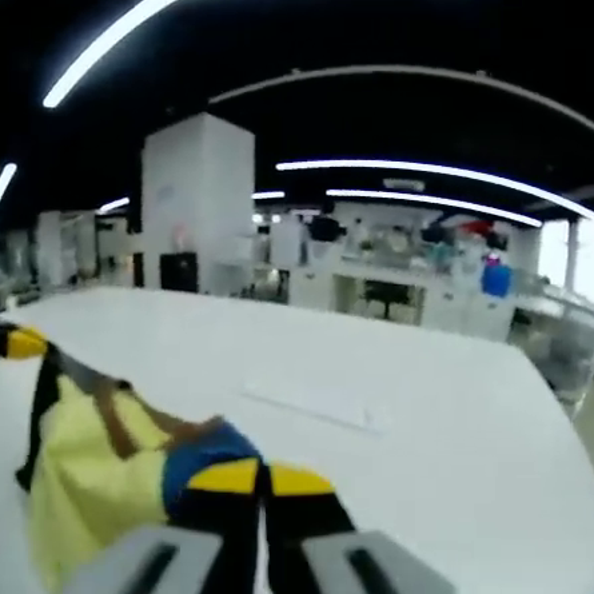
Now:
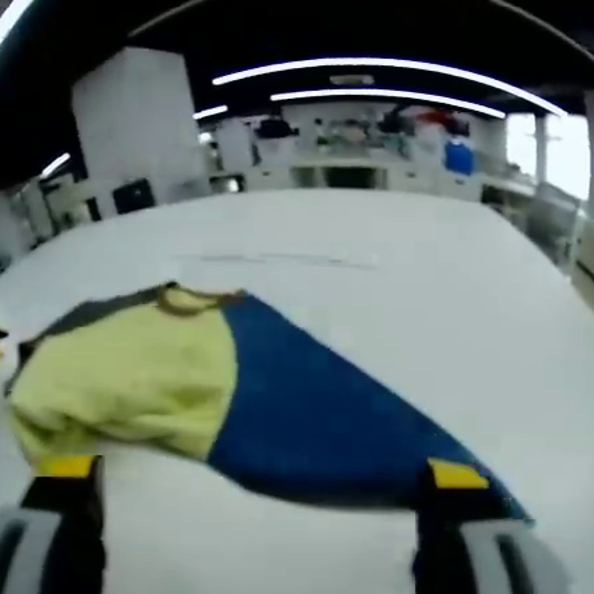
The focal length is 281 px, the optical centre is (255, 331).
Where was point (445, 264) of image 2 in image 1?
[464, 438]
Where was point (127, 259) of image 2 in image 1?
[166, 358]
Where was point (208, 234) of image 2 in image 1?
[249, 355]
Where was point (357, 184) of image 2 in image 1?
[393, 299]
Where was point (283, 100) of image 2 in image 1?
[337, 196]
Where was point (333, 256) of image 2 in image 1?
[364, 420]
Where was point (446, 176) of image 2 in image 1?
[481, 299]
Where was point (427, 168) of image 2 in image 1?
[464, 289]
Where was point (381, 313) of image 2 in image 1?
[395, 496]
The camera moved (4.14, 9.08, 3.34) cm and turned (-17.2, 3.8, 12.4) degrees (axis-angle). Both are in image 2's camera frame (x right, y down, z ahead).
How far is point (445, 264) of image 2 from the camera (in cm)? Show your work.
Match in image 1: (464, 438)
Lens distortion: too large to triangulate
Estimated depth ≈ 34.7 cm
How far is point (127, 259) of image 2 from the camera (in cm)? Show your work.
Match in image 1: (166, 358)
Lens distortion: too large to triangulate
Estimated depth ≈ 58.8 cm
